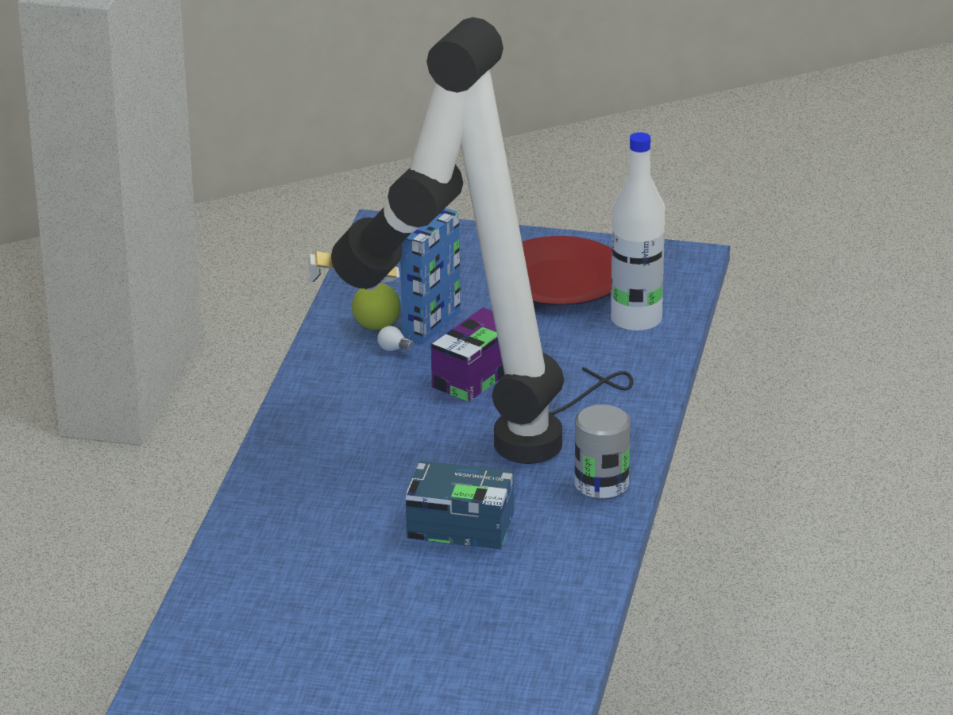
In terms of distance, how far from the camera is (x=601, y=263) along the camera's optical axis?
4765 millimetres

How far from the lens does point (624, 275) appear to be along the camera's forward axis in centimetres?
457.5

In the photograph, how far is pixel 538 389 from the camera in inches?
167.88

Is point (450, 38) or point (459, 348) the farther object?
point (459, 348)

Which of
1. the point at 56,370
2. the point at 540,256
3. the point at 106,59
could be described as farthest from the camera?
the point at 56,370

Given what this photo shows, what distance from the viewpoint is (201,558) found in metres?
4.138

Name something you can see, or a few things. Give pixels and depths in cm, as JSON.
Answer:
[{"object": "box", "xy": [468, 357], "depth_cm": 441.8}, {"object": "can", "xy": [602, 451], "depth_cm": 420.2}]

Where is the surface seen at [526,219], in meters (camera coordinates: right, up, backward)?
(0.109, 0.298, -6.792)

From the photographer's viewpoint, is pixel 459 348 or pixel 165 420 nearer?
pixel 459 348

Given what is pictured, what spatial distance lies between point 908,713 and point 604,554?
1.365m

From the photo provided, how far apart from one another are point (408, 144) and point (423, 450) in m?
2.734

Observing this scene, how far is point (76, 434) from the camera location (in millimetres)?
6069

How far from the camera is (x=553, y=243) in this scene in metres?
4.806

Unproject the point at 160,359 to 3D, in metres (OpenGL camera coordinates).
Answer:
(-0.616, -0.004, -6.118)

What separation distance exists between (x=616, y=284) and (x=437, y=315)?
26.6 cm

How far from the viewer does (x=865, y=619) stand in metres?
5.560

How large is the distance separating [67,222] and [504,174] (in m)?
1.848

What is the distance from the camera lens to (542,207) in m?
6.836
